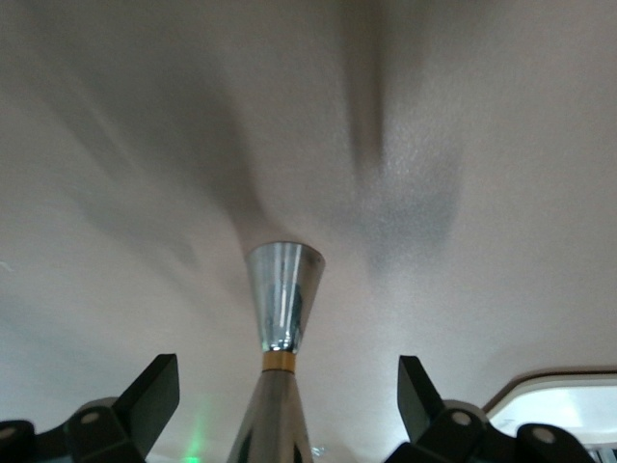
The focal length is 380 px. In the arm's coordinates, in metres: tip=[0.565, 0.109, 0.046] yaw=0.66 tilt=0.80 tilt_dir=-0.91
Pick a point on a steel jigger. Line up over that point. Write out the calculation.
Steel jigger: pixel (281, 307)
Spot straight below the gripper: (291, 273)
Offset right in the picture: about -0.004 m
Offset up in the picture: about 0.014 m (as if seen from straight overhead; perspective puts the point's pixel below the landing spot)
Picture right, in the arm's axes = (cos(yaw), sin(yaw)) = (cos(0.66), sin(0.66)) = (0.790, 0.613)
Picture up, in the arm's axes = (-sin(yaw), cos(yaw)) = (-0.613, 0.790)
Move = offset right * picture right + offset up * picture up = -0.004 * (0.790, 0.613) + 0.014 * (-0.613, 0.790) = (-0.012, 0.009) m
Goal = tip + move = (0.565, 0.109) + (-0.012, 0.009) = (0.553, 0.118) m
Distance to move = sqrt((-0.012)^2 + 0.009^2) = 0.015 m
Lined up already (within 0.02 m)? 0.015 < 0.02, so yes
